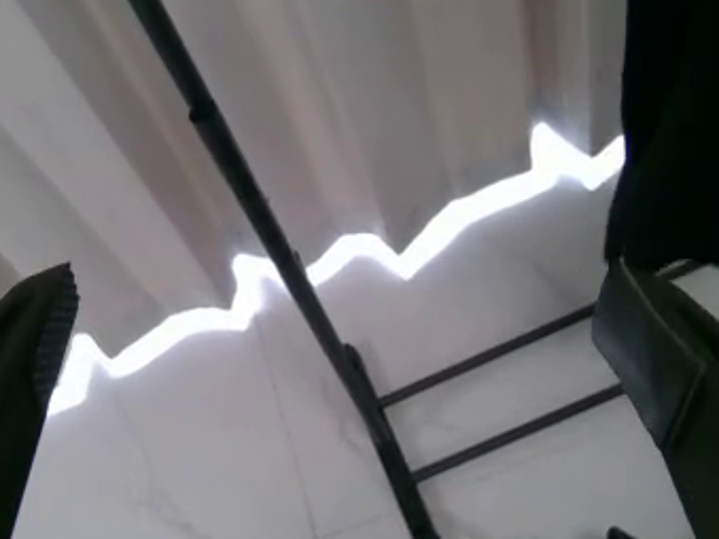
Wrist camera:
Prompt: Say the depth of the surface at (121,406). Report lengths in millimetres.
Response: The surface at (121,406) appears at a camera distance of 1252 mm.

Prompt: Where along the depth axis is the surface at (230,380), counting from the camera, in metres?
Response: Measured from the camera, the surface at (230,380) is 1.240 m away.

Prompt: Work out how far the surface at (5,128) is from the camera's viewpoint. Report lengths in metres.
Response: Along the camera's viewing axis, the surface at (5,128) is 0.918 m out.

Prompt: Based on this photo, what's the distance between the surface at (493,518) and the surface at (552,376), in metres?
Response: Taking depth into account, the surface at (493,518) and the surface at (552,376) are 0.253 m apart.

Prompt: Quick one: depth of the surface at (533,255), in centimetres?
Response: The depth of the surface at (533,255) is 126.6 cm.

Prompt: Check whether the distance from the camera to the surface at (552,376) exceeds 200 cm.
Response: No.

